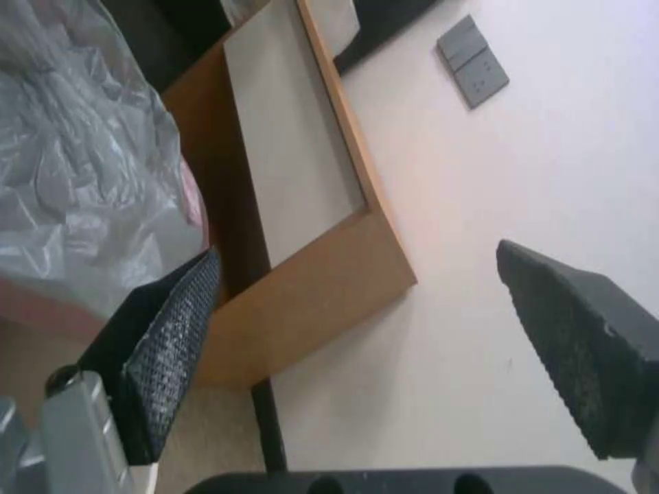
Tell me the distance between the camera and the spot at pixel x=218, y=230. Report lengths in centimetres. Answer in JSON.

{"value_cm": 79.3}

Distance from camera: which is greater, the spot at pixel x=176, y=60 or the spot at pixel x=292, y=237? Answer in JSON.

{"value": "spot at pixel x=176, y=60"}

Please report the distance between the lens and the spot at pixel x=490, y=63. Report lengths in centimetres. Answer in JSON.

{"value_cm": 76.1}

how far the spot at pixel x=490, y=63 from the spot at pixel x=231, y=46
Report lengths in centimetres. Answer in JSON.

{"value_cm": 57.1}

Work out how far the spot at pixel x=176, y=60 is from the spot at pixel x=456, y=324. Report lengths in centimetres. Answer in JSON.

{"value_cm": 75.5}

How far away from the viewer does the spot at pixel x=412, y=455 sit in centimetres? Answer in JSON.

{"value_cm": 63.3}

distance from the spot at pixel x=292, y=237 to the spot at pixel x=412, y=455 in centimetres? Answer in JSON.

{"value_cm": 41.0}

